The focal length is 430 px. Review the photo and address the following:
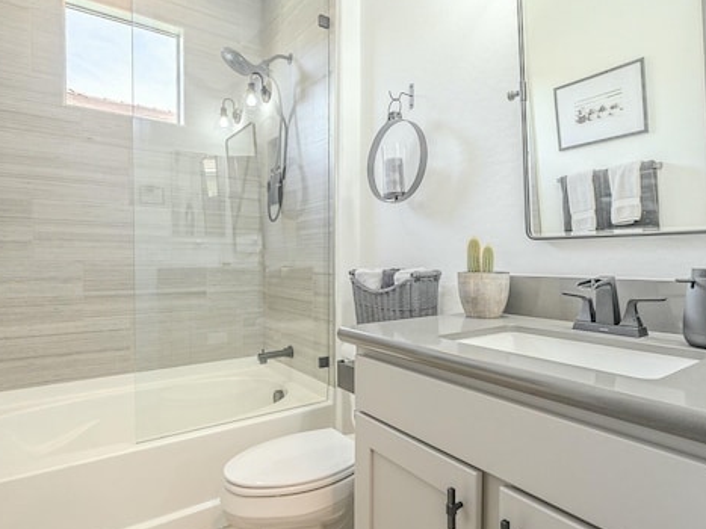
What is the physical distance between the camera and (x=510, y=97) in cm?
135

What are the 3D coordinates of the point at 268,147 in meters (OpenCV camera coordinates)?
(-0.46, -0.65, 2.40)

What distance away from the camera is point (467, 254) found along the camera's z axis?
4.55 feet

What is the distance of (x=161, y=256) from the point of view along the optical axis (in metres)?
2.10

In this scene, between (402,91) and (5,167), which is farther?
(5,167)

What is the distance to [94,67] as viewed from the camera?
7.87 feet

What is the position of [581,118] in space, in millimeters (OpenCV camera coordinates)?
(661, -421, 1170)

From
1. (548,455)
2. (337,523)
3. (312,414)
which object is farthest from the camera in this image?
(312,414)

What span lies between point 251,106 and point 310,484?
1888mm

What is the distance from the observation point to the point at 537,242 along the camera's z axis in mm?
1290

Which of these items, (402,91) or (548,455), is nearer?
(548,455)

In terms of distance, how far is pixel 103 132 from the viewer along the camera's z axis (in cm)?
241

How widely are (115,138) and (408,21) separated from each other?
1.69m

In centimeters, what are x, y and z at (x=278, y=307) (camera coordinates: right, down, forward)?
(-39, 23, 237)

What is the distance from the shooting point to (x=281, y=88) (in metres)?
2.39

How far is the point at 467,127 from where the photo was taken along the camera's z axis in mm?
1519

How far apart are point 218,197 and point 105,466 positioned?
128 cm

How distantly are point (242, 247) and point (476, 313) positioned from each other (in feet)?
4.80

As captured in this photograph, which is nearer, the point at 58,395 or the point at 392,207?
the point at 392,207

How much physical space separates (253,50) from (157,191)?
3.14 feet

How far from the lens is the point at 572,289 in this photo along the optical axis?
1.16m

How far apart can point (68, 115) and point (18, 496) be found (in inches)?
69.9

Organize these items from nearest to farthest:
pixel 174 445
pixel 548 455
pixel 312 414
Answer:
pixel 548 455
pixel 174 445
pixel 312 414
